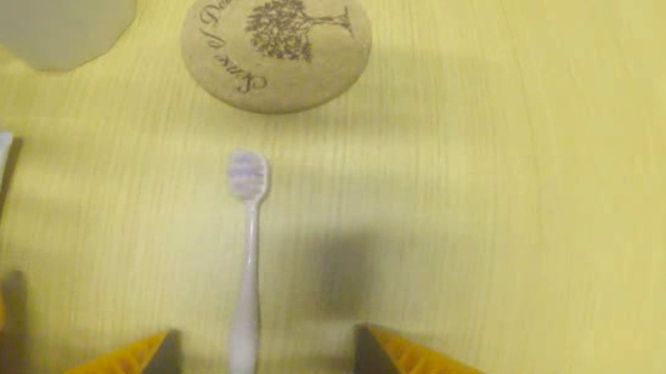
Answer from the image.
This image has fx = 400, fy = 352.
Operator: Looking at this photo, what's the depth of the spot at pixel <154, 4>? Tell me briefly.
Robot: The spot at pixel <154, 4> sits 17.2 cm from the camera.
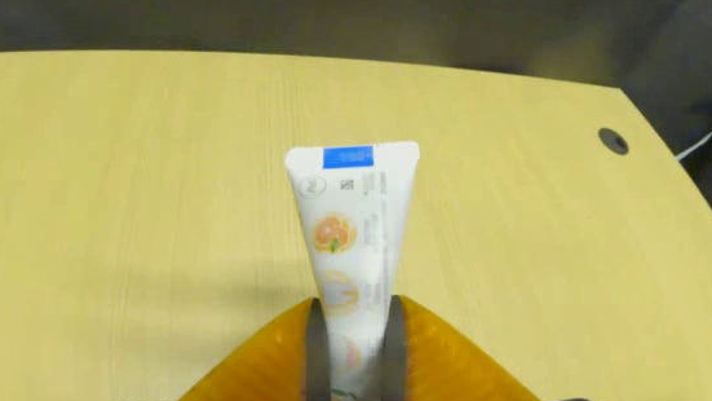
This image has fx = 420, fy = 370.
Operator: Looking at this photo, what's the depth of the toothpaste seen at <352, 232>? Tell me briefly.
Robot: The toothpaste seen at <352, 232> sits 11.1 cm from the camera.
